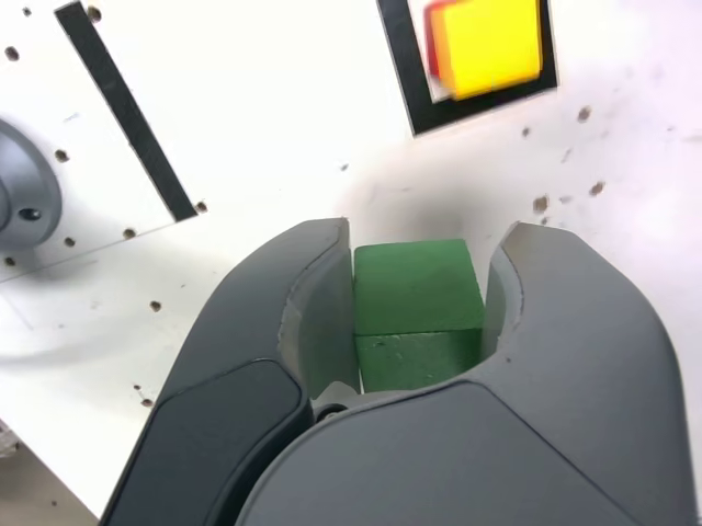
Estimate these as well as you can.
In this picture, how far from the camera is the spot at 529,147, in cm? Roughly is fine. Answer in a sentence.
The estimated depth of the spot at 529,147 from the camera is 30 centimeters.
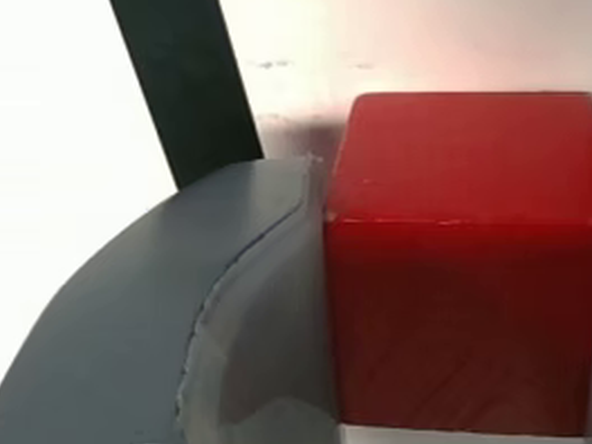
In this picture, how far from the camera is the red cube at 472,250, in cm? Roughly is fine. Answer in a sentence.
The estimated depth of the red cube at 472,250 from the camera is 11 centimeters.
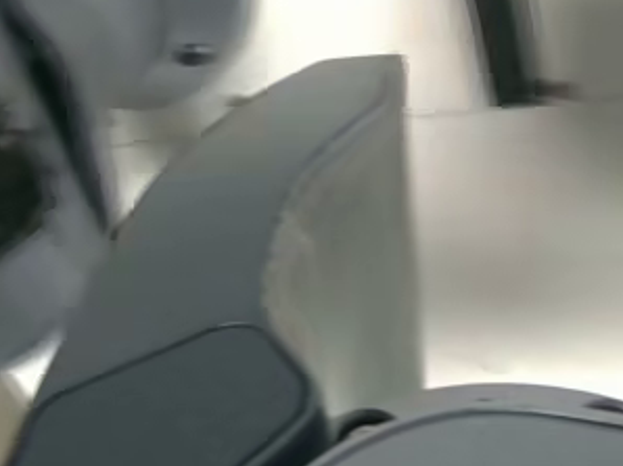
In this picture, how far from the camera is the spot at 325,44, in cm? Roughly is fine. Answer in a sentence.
The estimated depth of the spot at 325,44 from the camera is 27 centimeters.
